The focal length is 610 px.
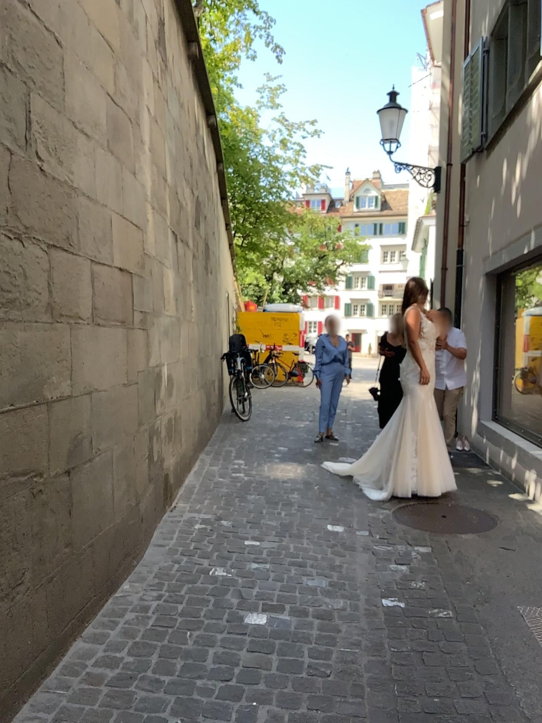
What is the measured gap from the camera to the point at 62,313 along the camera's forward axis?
8.01 ft

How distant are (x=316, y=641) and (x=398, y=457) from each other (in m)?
2.48

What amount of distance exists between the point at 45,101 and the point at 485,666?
110 inches

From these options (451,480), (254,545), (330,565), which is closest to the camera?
(330,565)

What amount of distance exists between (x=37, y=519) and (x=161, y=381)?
6.26ft

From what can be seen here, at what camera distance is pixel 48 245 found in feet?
7.64

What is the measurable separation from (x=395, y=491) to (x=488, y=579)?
5.37 feet

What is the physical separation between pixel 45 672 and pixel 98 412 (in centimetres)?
108

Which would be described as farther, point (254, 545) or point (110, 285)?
point (254, 545)

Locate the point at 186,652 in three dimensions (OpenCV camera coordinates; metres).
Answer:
(-0.35, 1.18, 2.44)

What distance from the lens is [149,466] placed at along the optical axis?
377cm

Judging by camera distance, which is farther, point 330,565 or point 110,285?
point 330,565

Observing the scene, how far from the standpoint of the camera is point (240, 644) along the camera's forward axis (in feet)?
8.27

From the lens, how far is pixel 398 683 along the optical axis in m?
2.31

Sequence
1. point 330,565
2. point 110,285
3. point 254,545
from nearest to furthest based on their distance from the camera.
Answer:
1. point 110,285
2. point 330,565
3. point 254,545

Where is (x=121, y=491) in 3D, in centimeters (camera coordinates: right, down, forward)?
(-78, 68, 313)

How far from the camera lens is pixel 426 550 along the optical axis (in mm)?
3668

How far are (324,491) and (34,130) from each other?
3581 millimetres

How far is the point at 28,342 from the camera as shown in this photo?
2.16m

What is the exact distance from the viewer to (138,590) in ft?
9.70

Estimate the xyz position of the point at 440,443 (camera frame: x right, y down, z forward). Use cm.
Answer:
(137, 68, 492)

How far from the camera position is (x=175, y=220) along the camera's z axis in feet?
15.5

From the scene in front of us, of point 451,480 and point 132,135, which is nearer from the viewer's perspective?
point 132,135
